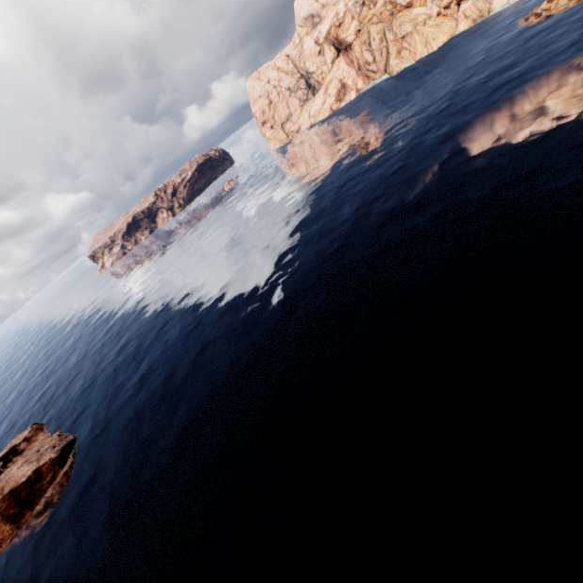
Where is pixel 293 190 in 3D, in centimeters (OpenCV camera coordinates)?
(39, -2537, 7560)

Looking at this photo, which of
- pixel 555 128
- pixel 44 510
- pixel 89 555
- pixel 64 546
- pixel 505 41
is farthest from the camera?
pixel 505 41

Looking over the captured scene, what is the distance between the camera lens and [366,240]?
135 feet

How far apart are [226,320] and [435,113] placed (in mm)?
55930

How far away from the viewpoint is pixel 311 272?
1706 inches

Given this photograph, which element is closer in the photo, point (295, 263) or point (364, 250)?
point (364, 250)

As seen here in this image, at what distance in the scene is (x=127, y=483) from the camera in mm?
34175

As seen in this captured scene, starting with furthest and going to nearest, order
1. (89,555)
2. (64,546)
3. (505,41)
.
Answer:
(505,41), (64,546), (89,555)

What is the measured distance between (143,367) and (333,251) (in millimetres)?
38210

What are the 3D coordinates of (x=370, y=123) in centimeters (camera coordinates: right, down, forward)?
(2065, -4394, 7839)

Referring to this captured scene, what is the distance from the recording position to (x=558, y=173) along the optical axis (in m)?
29.9

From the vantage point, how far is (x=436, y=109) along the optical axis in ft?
197

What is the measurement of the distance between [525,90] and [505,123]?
366 inches

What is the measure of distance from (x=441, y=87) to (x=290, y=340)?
228 ft

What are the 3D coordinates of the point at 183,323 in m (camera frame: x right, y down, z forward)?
(-20.00, 5.95, 56.17)

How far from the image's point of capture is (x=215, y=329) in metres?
47.6

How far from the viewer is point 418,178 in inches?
1771

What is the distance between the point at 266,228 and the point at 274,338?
35895 millimetres

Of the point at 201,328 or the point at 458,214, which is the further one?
the point at 201,328

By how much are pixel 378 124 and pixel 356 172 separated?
2404 centimetres

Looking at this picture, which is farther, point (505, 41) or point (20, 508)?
point (505, 41)

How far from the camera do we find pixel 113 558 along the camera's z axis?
91.8ft

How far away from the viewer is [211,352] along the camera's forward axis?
143ft
